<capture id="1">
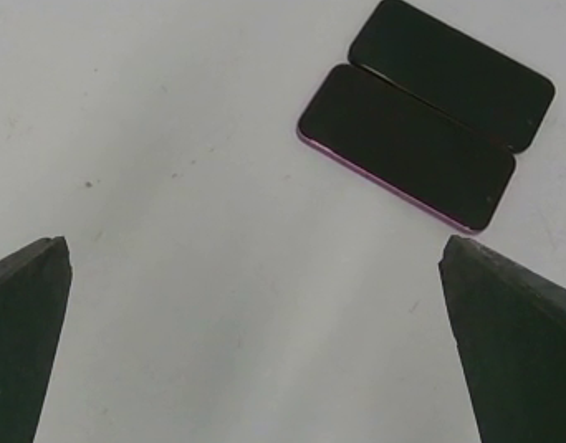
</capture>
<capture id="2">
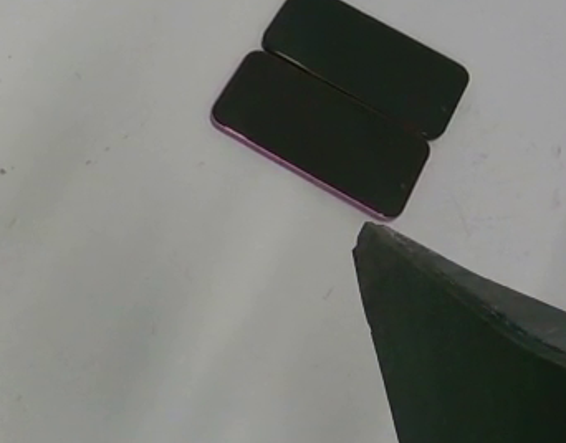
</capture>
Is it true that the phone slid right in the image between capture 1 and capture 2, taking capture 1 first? no
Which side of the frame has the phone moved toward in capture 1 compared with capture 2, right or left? right
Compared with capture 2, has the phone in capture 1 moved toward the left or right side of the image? right
